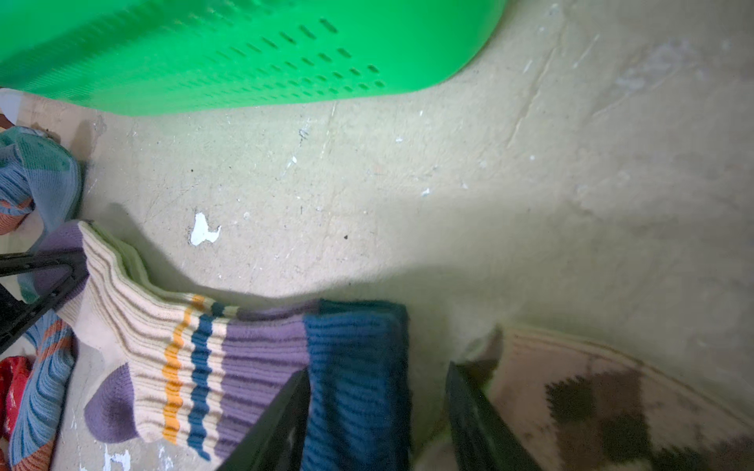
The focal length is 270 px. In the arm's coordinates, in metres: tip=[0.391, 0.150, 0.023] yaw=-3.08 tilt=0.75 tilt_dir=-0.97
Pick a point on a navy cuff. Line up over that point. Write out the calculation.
Navy cuff: pixel (354, 367)
Going straight down, the gripper lands at: (379, 383)
Gap right in the image ≈ -0.010 m
Gap up in the image ≈ 0.004 m
Image right, in the arm's axes = (cos(yaw), sin(yaw)) = (cos(-3.08), sin(-3.08)) = (-0.998, -0.062)
Image up, in the arm's axes = (-sin(yaw), cos(yaw)) = (0.062, -0.998)
Move = gap right × image right + gap up × image up = -0.010 × (-0.998, -0.062) + 0.004 × (0.062, -0.998) = (0.010, -0.003) m
Target = tip + move = (0.391, 0.150) + (0.010, -0.003) = (0.401, 0.147) m
Length of the move = √(0.010² + (-0.003)²) = 0.010 m
Lined up to begin with (within 0.02 m)? 0.010 < 0.02, so yes
